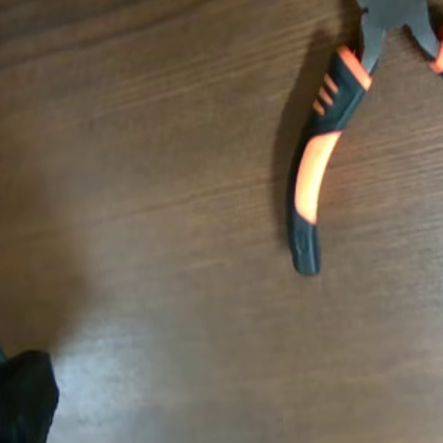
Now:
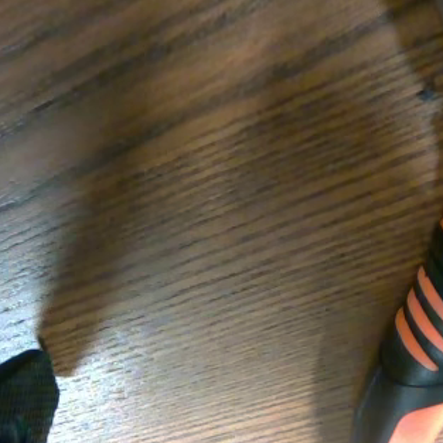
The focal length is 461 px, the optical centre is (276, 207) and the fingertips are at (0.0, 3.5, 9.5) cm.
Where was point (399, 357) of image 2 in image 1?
[313, 120]
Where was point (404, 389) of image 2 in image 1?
[312, 129]
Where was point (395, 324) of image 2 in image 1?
[313, 106]
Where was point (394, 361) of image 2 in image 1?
[311, 125]
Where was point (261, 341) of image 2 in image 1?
[248, 122]
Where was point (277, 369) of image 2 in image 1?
[255, 142]
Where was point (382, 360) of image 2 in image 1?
[307, 127]
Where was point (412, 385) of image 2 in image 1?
[316, 125]
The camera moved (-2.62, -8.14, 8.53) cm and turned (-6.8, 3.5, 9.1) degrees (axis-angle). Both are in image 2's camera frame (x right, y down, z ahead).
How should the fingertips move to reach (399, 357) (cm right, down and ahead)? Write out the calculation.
In image 1: (313, 120)
Lens distortion: small
Corrected for the turn = (313, 120) rotated by (6.8, -3.5, -9.1) degrees = (267, 60)
Parallax in y = 60 - 357 = -297 px
Pixels from centre = 60 - 207 = -147 px
Depth = (focal length × move down - pixels from centre × move ahead) / parallax = (461 × (-8.14) - (-147) × 8.53) / (-297) = (-3752.54 - (-1253.91)) / (-297) = -2498.63 / (-297) = 8.4 cm
Right of the camera = (x - centre x) × depth / focal length = (399 - 276) × 8.4 / 461 = 2.2 cm
Down from the camera = (y - centre y) × depth / focal length = (357 - 207) × 8.4 / 461 = 2.7 cm
From the fingertips = (right, down, depth) - fingertips = (2.2, 2.7, 8.4) - (0.0, 3.5, 9.5) = (2.2, -0.8, -1.1) cm
Between the fingers? maybe
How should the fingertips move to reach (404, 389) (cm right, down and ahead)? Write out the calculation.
In image 1: (312, 129)
Lens distortion: small
Corrected for the turn = (312, 129) rotated by (6.8, -3.5, -9.1) degrees = (267, 69)
Parallax in y = 69 - 389 = -320 px
Pixels from centre = 69 - 207 = -138 px
Depth = (focal length × move down - pixels from centre × move ahead) / parallax = (461 × (-8.14) - (-138) × 8.53) / (-320) = (-3752.54 - (-1177.14)) / (-320) = -2575.4 / (-320) = 8.0 cm
Right of the camera = (x - centre x) × depth / focal length = (404 - 276) × 8.0 / 461 = 2.2 cm
Down from the camera = (y - centre y) × depth / focal length = (389 - 207) × 8.0 / 461 = 3.2 cm
From the fingertips = (right, down, depth) - fingertips = (2.2, 3.2, 8.0) - (0.0, 3.5, 9.5) = (2.2, -0.3, -1.5) cm
Between the fingers? maybe
